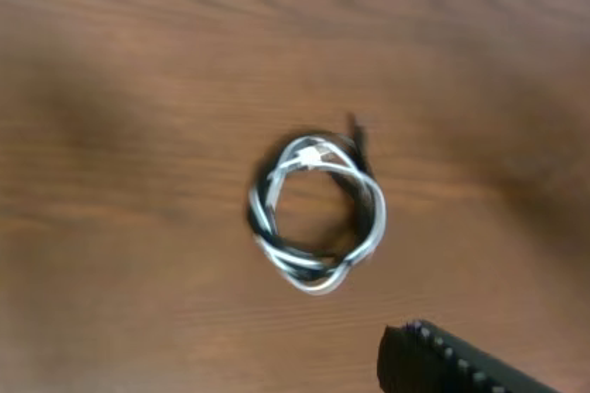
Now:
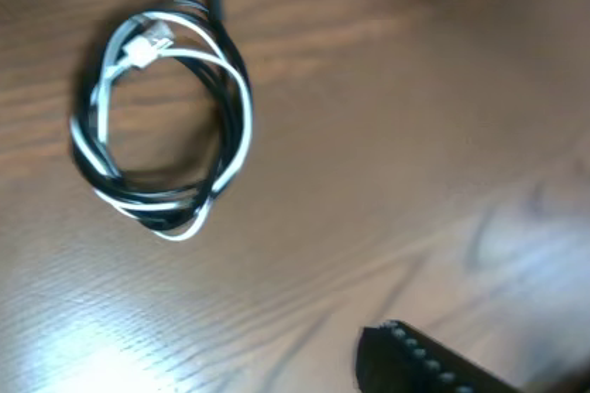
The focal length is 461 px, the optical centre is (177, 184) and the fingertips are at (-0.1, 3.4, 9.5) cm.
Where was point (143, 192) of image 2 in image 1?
[292, 249]
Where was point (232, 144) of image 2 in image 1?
[364, 233]
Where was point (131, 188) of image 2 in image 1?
[284, 245]
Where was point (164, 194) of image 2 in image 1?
[307, 254]
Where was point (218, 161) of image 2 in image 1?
[350, 244]
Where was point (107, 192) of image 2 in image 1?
[267, 241]
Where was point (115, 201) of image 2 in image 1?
[271, 249]
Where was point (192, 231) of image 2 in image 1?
[327, 287]
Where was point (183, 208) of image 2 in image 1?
[320, 268]
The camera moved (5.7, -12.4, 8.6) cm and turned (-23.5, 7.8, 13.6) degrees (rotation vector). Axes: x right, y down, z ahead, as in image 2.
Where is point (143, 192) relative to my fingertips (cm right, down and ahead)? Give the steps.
Same point in image 1: (292, 249)
Lens distortion: small
Without the rotation = (292, 249) rotated by (23.5, -7.8, -13.6) degrees = (219, 36)
Shift in y = 36 - 192 = -156 px
Pixels from centre = 36 - 184 = -148 px
Depth = (focal length * move down - pixels from centre * move ahead) / shift = (461 * (-12.4) - (-148) * 8.6) / (-156) = (-5716.4 - (-1272.8)) / (-156) = -4443.6 / (-156) = 28.5 cm
Right of the camera = (x - centre x) * depth / focal length = (143 - 177) * 28.5 / 461 = -2.1 cm
Down from the camera = (y - centre y) * depth / focal length = (192 - 184) * 28.5 / 461 = 0.5 cm
Offset = (right, down, depth) - fingertips = (-2.1, 0.5, 28.5) - (-0.1, 3.4, 9.5) = (-2.0, -2.9, 19.0) cm
If I closed now, would that point be between the fingertips? no
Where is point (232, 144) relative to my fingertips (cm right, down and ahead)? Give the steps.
Same point in image 1: (364, 233)
Lens distortion: small
Without the rotation = (364, 233) rotated by (23.5, -7.8, -13.6) degrees = (286, 3)
Shift in y = 3 - 144 = -141 px
Pixels from centre = 3 - 184 = -181 px
Depth = (focal length * move down - pixels from centre * move ahead) / shift = (461 * (-12.4) - (-181) * 8.6) / (-141) = (-5716.4 - (-1556.6)) / (-141) = -4159.8 / (-141) = 29.5 cm
Right of the camera = (x - centre x) * depth / focal length = (232 - 177) * 29.5 / 461 = 3.5 cm
Down from the camera = (y - centre y) * depth / focal length = (144 - 184) * 29.5 / 461 = -2.6 cm
Offset = (right, down, depth) - fingertips = (3.5, -2.6, 29.5) - (-0.1, 3.4, 9.5) = (3.6, -6.0, 20.0) cm
If I closed now, would that point be between the fingertips? no
